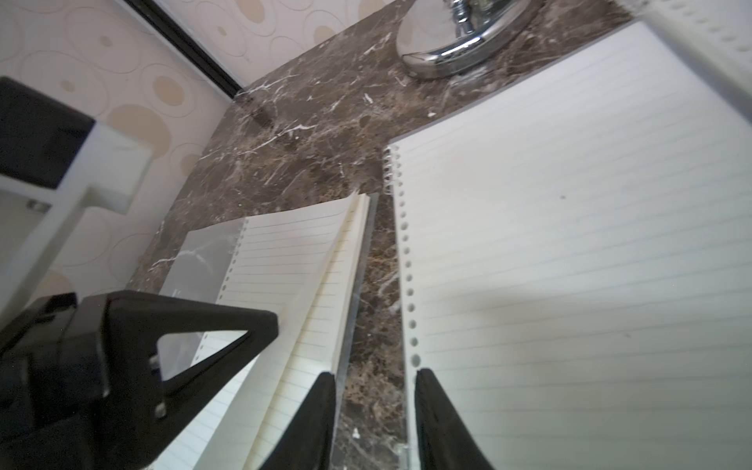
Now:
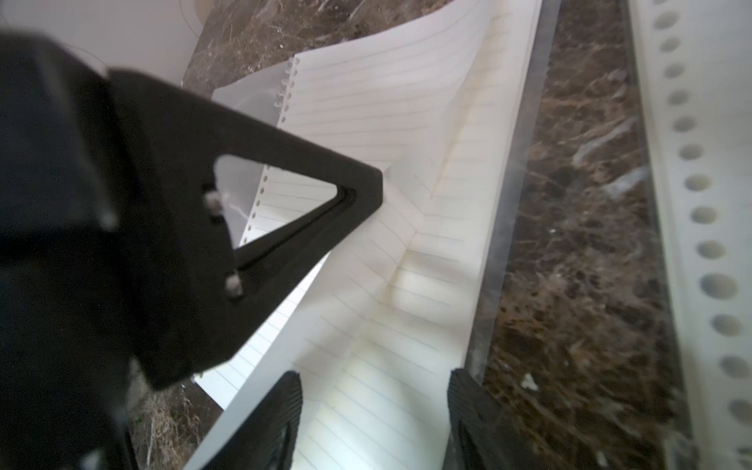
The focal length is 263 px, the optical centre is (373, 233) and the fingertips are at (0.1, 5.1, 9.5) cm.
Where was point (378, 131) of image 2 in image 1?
[290, 272]
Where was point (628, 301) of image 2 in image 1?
[395, 373]
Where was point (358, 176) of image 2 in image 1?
[257, 322]
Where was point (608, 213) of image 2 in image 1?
[390, 323]
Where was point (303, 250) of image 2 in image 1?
[215, 376]
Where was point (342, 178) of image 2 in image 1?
[245, 326]
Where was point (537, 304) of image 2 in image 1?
[361, 382]
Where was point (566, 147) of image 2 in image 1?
[376, 285]
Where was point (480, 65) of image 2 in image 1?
[340, 237]
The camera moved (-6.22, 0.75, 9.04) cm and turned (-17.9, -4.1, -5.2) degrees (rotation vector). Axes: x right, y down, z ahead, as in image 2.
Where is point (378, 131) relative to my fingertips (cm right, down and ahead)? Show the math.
In image 1: (290, 272)
Lens distortion: small
Corrected for the turn = (290, 272) rotated by (17.9, 4.1, 5.2) degrees = (310, 182)
Shift in x = 310 - 378 = -68 px
Pixels from centre = 310 - 373 = -63 px
Depth = (focal length * move right - pixels from centre * move ahead) / shift = (263 * (-6.22) - (-63) * 9.04) / (-68) = (-1635.86 - (-569.52)) / (-68) = -1066.34 / (-68) = 15.7 cm
Right of the camera ~ 0.3 cm
Down from the camera ~ -5.7 cm
Offset = (right, down, depth) - fingertips = (0.3, -5.7, 15.7) - (0.1, 5.1, 9.5) = (0.2, -10.8, 6.2) cm
If I closed now, would that point be between the fingertips? no
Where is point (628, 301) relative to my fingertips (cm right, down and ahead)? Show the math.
In image 1: (395, 373)
Lens distortion: small
Corrected for the turn = (395, 373) rotated by (17.9, 4.1, 5.2) degrees = (403, 283)
Shift in x = 403 - 628 = -225 px
Pixels from centre = 403 - 373 = 30 px
Depth = (focal length * move right - pixels from centre * move ahead) / shift = (263 * (-6.22) - 30 * 9.04) / (-225) = (-1635.86 - 271.2) / (-225) = -1907.06 / (-225) = 8.5 cm
Right of the camera ~ 8.2 cm
Down from the camera ~ 2.0 cm
Offset = (right, down, depth) - fingertips = (8.2, 2.0, 8.5) - (0.1, 5.1, 9.5) = (8.1, -3.1, -1.0) cm
If I closed now, would that point be between the fingertips? no
